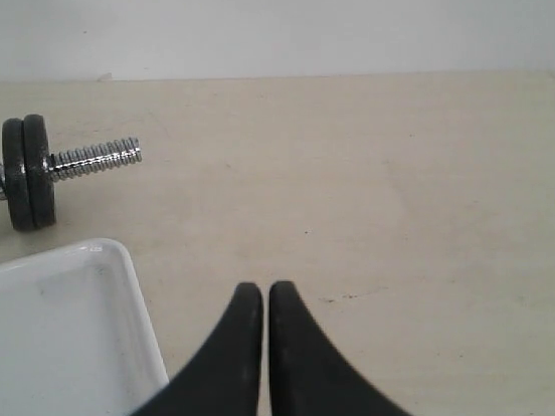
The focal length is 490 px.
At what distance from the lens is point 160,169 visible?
0.494m

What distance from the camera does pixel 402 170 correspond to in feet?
1.591

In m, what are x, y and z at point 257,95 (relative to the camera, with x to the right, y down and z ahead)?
(-0.025, -0.143, 0.626)

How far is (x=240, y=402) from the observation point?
71 millimetres

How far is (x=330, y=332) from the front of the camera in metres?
0.334

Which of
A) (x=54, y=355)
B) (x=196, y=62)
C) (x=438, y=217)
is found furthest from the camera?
(x=196, y=62)

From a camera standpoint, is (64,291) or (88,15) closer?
(64,291)

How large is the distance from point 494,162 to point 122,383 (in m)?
0.391

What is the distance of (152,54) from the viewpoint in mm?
648

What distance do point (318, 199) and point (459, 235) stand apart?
0.122 meters

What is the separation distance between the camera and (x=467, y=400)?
0.969 ft

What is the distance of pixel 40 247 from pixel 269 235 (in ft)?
0.609

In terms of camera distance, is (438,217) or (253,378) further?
(438,217)

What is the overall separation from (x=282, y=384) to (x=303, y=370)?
18 mm

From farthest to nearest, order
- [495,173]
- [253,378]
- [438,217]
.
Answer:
[495,173]
[438,217]
[253,378]

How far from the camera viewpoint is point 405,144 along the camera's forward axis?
1.721 ft

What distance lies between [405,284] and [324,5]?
391 millimetres

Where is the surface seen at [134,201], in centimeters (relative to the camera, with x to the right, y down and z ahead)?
(-13.1, -0.6, 45.2)

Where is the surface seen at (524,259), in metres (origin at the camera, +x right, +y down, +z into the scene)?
(0.187, 0.039, 0.385)

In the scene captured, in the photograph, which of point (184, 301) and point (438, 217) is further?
point (438, 217)

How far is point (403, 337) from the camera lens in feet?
1.082

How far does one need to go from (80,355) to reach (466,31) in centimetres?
57.5

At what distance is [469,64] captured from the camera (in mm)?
661
